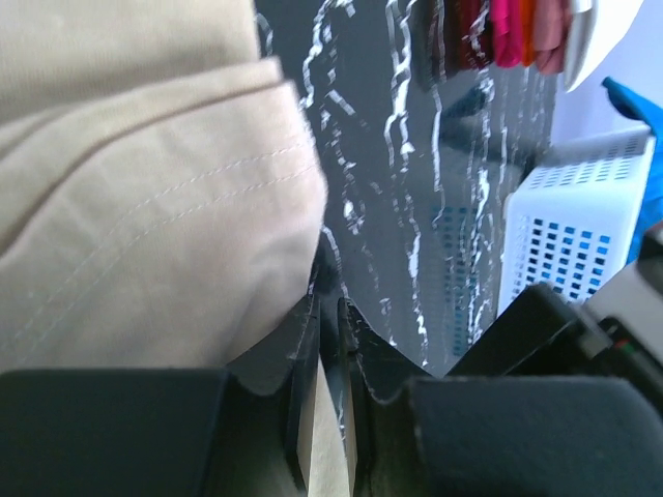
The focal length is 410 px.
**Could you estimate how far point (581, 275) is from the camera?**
Maybe 36.3 cm.

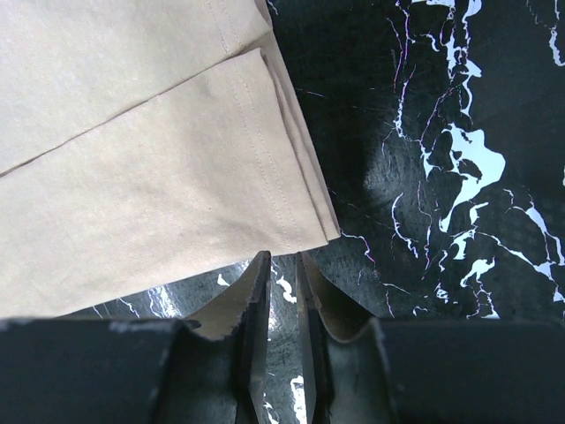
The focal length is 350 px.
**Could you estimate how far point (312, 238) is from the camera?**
Maybe 19.7 cm.

